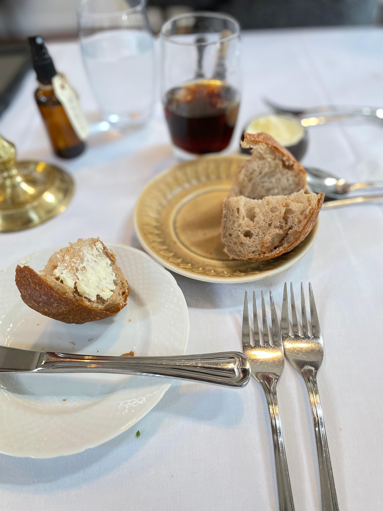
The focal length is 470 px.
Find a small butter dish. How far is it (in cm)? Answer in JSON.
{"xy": [280, 132], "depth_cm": 43.1}
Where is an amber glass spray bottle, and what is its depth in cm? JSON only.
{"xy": [52, 104], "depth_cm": 42.9}
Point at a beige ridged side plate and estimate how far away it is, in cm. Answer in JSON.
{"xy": [198, 224], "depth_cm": 38.5}
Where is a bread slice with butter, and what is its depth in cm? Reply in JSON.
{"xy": [75, 283], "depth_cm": 30.6}
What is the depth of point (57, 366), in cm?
29.0
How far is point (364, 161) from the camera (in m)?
0.455
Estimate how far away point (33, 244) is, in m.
0.396
